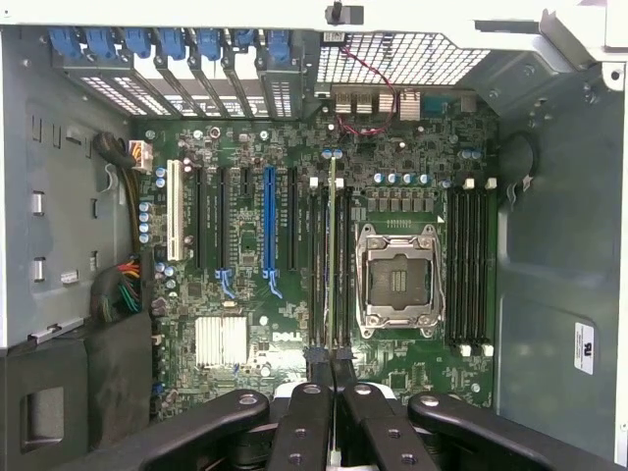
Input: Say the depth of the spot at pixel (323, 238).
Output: Somewhere near 34.5 cm.
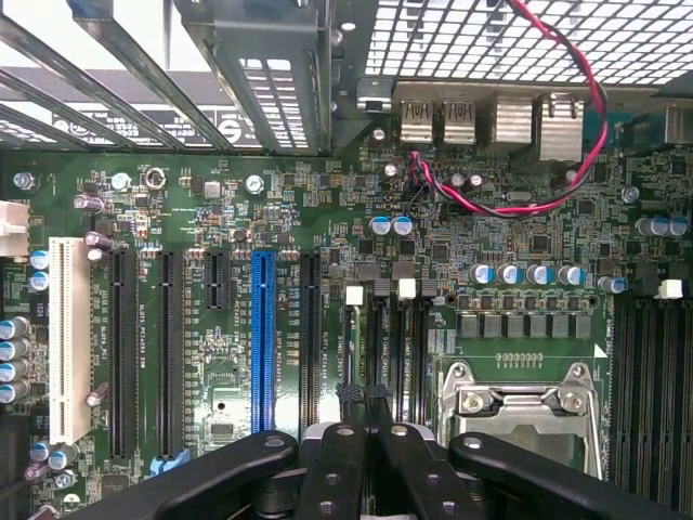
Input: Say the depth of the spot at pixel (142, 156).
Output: Somewhere near 18.6 cm.
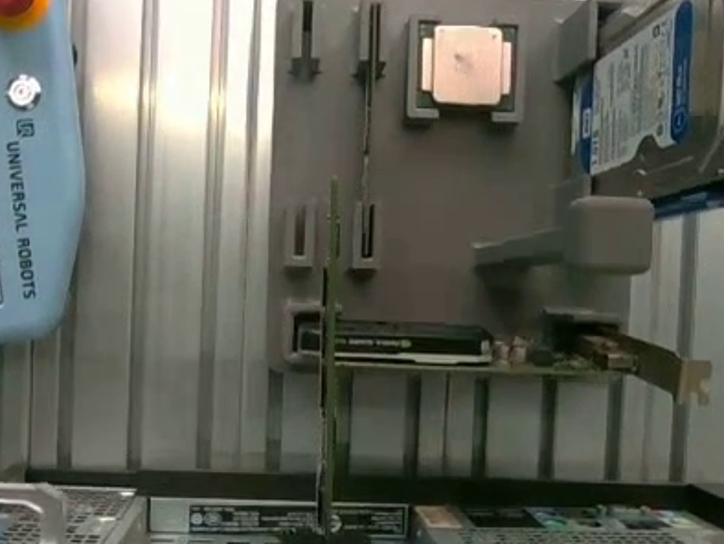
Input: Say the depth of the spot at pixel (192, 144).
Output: Somewhere near 40.9 cm.
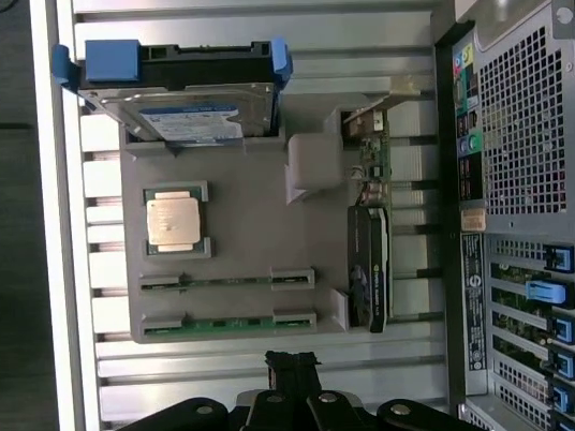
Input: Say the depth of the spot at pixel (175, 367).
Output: Somewhere near 36.5 cm.
